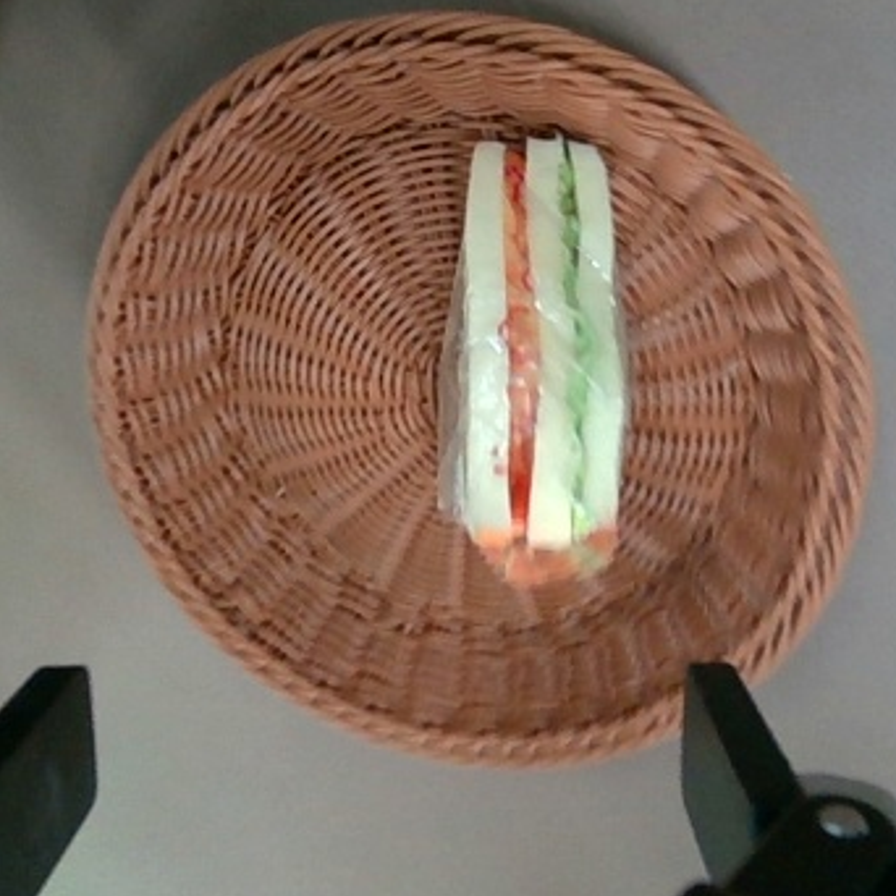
**Does a 100 mm opening suffice to grasp the basket across its width?**
No

